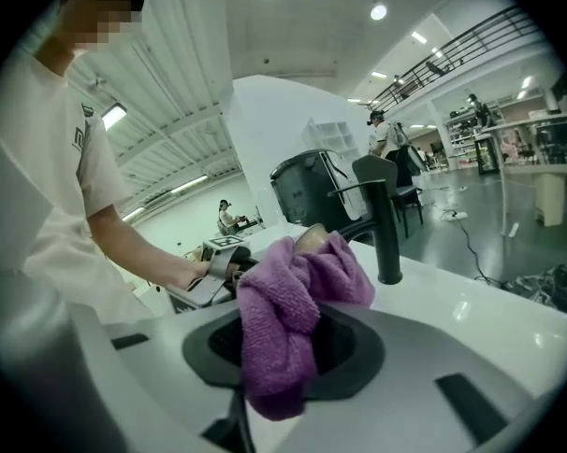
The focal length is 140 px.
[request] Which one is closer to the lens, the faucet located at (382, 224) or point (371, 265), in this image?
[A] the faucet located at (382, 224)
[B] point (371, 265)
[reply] [A]
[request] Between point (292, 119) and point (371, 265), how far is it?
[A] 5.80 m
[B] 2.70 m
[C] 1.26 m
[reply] [B]
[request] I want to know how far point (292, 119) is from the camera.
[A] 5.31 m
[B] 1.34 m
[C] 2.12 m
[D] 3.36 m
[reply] [C]
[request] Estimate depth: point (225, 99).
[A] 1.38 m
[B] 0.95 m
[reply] [A]
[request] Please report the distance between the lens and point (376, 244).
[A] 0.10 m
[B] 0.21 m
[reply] [B]
